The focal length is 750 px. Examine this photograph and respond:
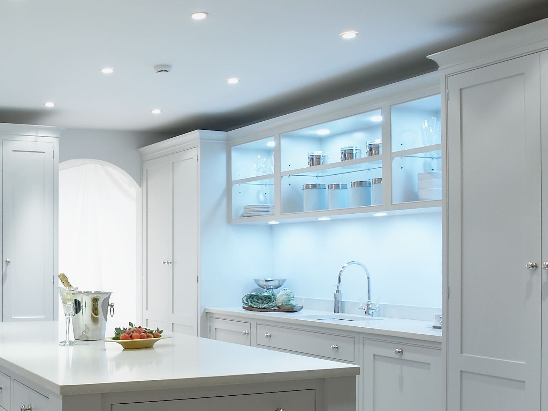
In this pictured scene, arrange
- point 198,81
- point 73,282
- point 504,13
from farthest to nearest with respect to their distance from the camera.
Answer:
point 73,282 > point 198,81 > point 504,13

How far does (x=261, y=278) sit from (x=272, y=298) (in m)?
0.48

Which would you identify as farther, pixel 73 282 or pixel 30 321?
pixel 73 282

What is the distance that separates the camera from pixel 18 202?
530 centimetres

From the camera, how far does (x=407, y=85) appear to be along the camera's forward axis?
4.40 m

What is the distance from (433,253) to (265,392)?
8.25 feet

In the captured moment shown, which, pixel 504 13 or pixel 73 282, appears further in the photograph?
pixel 73 282

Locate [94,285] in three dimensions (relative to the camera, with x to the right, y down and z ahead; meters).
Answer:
(-1.53, 0.68, 6.23)

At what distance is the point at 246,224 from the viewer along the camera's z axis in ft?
19.3

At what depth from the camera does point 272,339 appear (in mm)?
4876

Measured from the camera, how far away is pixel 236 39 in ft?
13.1

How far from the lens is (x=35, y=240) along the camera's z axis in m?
5.37

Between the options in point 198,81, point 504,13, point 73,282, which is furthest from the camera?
point 73,282

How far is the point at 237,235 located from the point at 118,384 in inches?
148

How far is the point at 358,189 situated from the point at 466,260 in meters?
1.15

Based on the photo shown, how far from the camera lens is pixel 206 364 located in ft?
8.30

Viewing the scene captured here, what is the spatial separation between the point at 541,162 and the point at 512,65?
0.46m

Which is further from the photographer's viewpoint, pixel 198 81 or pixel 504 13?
pixel 198 81

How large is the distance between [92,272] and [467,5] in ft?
12.4

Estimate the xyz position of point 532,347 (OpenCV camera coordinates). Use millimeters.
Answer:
(1019, 601, 3431)

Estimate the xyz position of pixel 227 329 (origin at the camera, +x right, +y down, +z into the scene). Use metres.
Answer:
(-0.35, 0.88, 5.36)

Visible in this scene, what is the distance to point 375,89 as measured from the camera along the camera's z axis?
476cm

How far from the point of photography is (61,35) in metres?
3.69
